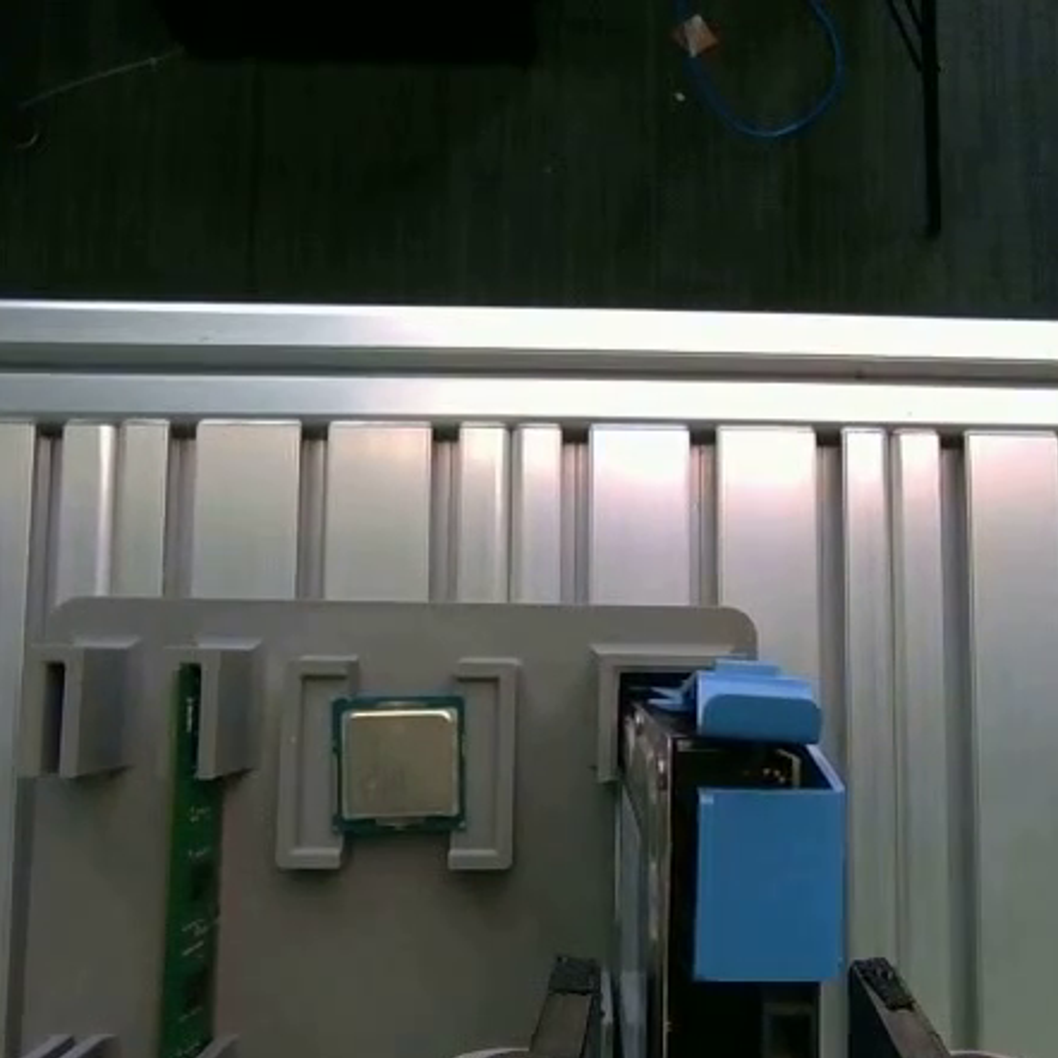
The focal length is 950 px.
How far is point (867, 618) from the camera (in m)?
0.295
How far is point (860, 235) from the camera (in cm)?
114.7
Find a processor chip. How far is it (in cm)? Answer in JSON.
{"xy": [393, 743], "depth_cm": 26.1}
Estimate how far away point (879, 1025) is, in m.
0.126
